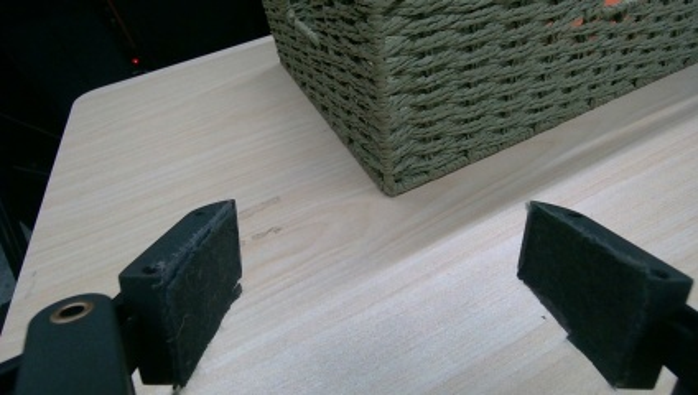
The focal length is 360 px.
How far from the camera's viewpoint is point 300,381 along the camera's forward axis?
15.9 centimetres

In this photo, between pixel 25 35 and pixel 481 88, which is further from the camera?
pixel 25 35

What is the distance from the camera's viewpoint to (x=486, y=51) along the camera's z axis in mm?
196

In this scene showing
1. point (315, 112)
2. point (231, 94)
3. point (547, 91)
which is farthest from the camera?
point (231, 94)

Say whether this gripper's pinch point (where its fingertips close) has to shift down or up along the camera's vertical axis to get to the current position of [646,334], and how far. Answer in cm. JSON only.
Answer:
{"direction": "down", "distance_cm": 1.8}

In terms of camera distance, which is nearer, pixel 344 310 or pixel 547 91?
pixel 344 310

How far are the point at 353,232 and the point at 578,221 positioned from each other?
14.2cm

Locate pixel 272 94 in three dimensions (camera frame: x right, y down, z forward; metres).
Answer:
(-0.076, -0.102, 0.353)

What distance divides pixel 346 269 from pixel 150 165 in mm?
204

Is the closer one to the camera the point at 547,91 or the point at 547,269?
the point at 547,269

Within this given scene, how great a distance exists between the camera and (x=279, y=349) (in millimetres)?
170

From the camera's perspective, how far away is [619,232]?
188 mm

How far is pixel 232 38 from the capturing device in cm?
131.5

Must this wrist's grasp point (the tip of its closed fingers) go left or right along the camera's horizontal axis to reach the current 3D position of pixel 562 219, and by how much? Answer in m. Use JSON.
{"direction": "right", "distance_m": 0.041}

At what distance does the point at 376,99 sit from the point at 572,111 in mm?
159

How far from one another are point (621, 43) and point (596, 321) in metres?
0.24

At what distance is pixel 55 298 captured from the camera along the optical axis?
0.21 m

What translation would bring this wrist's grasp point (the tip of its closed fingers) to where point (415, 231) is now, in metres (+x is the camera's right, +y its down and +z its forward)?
(0.029, 0.012, 0.095)

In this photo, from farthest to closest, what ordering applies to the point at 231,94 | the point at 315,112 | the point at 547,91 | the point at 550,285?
the point at 231,94 > the point at 315,112 > the point at 547,91 > the point at 550,285

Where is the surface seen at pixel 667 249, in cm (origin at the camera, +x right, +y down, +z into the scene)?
(15.9, 2.6, 17.8)

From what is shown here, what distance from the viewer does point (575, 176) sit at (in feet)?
0.72

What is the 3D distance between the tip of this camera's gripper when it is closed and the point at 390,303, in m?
0.08

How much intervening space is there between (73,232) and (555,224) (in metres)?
0.30

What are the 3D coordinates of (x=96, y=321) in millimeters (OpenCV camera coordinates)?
(-41, 20, 57)

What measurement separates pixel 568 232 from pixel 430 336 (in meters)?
0.10

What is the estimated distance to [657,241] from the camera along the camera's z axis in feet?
0.60

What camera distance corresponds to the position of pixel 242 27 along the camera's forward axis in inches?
51.45
